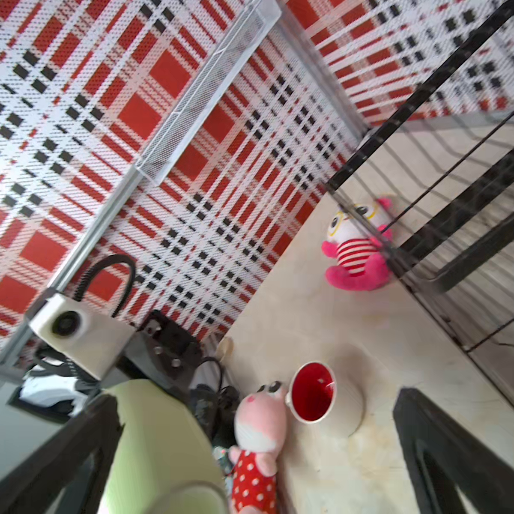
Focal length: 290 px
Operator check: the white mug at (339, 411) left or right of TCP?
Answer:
Right.
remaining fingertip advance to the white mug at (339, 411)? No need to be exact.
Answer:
205 mm.
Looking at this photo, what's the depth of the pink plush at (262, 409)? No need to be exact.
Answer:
486 mm.
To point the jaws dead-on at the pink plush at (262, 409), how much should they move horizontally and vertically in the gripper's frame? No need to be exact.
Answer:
9 mm to the right / 350 mm down.
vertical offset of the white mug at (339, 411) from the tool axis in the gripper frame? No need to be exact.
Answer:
275 mm down.
